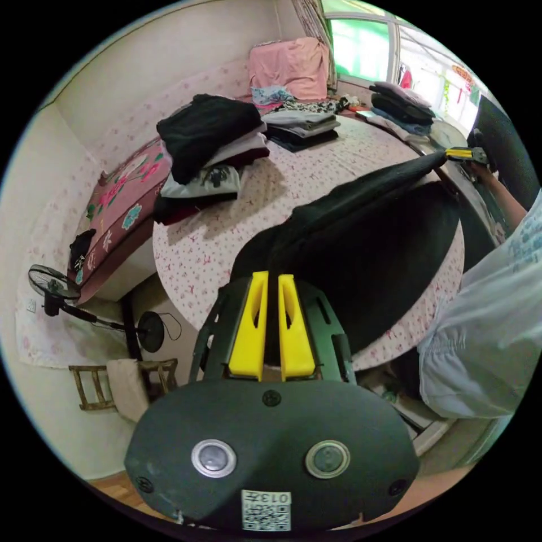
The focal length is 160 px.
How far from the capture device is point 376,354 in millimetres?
302

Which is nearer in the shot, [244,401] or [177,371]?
[244,401]

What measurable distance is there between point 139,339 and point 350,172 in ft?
6.96

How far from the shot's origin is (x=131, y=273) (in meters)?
1.02

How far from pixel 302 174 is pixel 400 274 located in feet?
1.51

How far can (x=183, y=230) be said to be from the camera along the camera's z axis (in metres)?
0.50

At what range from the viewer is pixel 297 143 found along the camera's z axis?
53.2 centimetres

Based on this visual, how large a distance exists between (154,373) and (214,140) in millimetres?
1859

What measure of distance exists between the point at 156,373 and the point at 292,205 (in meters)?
1.82

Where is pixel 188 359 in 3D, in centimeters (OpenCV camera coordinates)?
(-74.1, 74.3, 115.1)

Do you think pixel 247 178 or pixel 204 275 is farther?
pixel 247 178

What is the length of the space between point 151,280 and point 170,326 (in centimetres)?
55.7

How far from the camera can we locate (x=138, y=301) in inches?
53.76

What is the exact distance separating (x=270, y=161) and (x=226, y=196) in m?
0.27

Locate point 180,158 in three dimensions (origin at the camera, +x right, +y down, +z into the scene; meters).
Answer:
(-0.236, -0.292, 0.296)

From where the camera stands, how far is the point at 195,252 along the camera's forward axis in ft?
1.50

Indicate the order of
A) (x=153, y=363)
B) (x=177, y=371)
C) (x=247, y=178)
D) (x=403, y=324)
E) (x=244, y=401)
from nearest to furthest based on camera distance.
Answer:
(x=244, y=401) < (x=403, y=324) < (x=247, y=178) < (x=153, y=363) < (x=177, y=371)

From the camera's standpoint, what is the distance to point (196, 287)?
1.373ft

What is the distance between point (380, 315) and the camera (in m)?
0.32

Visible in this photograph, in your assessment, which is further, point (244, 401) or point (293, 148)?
point (293, 148)

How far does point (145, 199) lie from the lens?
0.75m

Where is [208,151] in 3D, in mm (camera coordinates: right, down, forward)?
(-165, -312, 312)

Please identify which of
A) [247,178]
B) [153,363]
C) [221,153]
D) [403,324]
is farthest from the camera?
[153,363]
